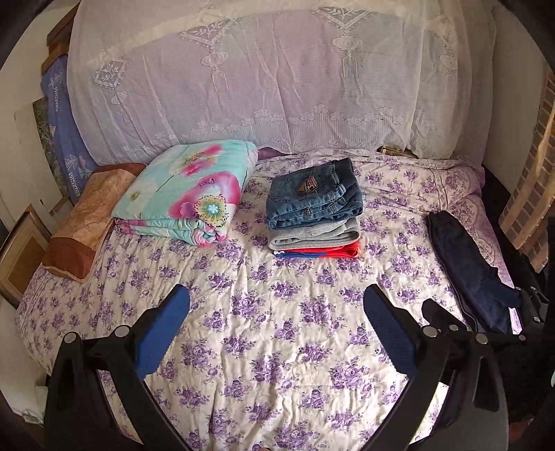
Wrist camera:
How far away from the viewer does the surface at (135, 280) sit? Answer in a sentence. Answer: I'd estimate 47.6 cm.
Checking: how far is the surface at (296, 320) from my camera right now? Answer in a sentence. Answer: The surface at (296, 320) sits about 42.2 cm away.
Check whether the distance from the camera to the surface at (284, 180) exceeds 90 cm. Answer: no
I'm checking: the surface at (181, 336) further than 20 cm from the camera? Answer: yes
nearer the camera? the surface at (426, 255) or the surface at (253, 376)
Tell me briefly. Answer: The surface at (253, 376), I think.
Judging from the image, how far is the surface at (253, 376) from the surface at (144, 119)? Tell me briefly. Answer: Roughly 93.8 cm in a straight line.
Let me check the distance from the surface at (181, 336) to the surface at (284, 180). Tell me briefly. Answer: Approximately 46.1 cm.
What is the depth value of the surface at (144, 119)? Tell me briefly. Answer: Depth: 66.6 cm.
